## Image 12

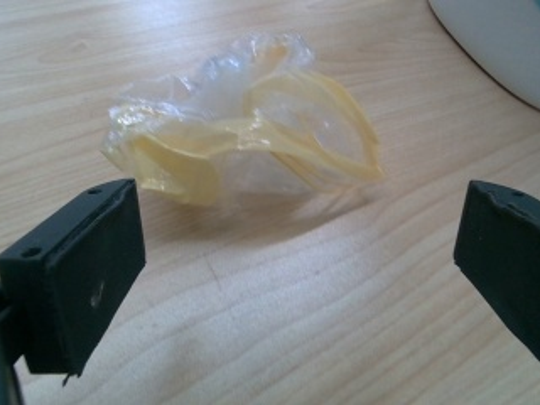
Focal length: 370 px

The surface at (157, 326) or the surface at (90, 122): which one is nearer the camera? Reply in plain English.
The surface at (157, 326) is nearer.
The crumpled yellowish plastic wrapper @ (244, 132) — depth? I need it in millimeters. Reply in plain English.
Approximately 137 mm.
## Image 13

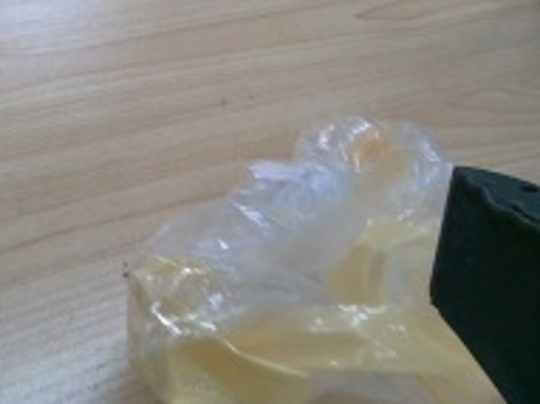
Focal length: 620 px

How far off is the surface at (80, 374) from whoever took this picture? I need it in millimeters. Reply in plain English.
Roughly 154 mm.
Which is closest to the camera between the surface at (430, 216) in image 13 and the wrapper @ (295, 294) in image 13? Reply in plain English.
The wrapper @ (295, 294) in image 13 is nearer the lens.
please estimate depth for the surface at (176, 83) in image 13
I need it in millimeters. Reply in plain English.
The depth is 222 mm.
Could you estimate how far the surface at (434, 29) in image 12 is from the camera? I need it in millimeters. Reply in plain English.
Approximately 261 mm.
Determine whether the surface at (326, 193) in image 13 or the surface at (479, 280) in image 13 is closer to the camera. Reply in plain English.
The surface at (479, 280) in image 13 is nearer.
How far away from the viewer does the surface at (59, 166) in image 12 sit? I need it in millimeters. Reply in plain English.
177 mm or so.
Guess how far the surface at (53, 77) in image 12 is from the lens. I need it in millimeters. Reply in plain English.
Looks like 207 mm.
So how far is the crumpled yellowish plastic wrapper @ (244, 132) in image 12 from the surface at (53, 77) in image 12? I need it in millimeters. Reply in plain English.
The distance is about 139 mm.
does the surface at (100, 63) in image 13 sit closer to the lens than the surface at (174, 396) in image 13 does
No.
